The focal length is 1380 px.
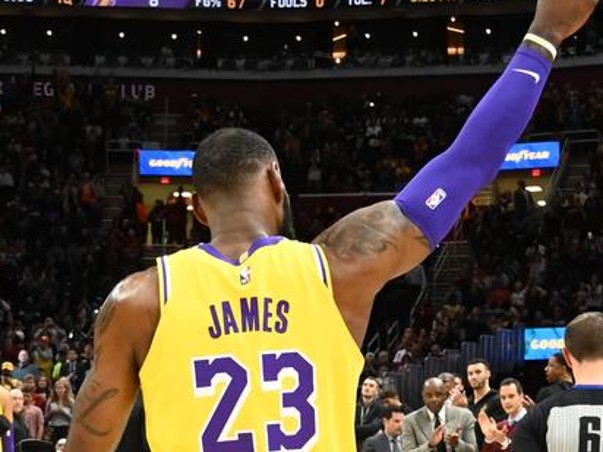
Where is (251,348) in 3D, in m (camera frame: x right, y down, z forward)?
(-0.11, 0.27, 3.03)

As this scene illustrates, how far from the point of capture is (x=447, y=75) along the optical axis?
3692 cm

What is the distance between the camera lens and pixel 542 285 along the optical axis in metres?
25.7

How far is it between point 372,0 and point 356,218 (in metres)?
34.2

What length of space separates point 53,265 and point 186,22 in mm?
12207

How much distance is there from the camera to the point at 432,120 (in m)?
34.8

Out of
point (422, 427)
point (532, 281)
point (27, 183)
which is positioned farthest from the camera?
point (27, 183)

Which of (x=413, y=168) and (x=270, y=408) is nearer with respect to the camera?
(x=270, y=408)

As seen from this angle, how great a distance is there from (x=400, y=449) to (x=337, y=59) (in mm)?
26119

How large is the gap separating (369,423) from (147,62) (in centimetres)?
2502

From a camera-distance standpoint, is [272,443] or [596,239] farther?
[596,239]

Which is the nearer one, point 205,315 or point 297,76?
point 205,315

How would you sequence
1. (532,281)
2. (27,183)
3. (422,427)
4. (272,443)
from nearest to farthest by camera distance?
(272,443), (422,427), (532,281), (27,183)

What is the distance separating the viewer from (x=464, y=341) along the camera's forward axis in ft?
78.0

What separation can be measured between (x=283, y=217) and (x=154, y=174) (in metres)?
30.8

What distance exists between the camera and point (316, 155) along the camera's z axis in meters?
33.9

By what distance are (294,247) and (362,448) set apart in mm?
10582

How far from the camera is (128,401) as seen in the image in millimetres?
3233

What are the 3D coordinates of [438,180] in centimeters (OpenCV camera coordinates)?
(32, -10, 318)

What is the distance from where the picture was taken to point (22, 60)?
121ft

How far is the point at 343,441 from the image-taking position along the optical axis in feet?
10.1

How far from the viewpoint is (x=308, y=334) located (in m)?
3.06

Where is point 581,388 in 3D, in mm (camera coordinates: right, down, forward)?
(1154, 669, 5667)
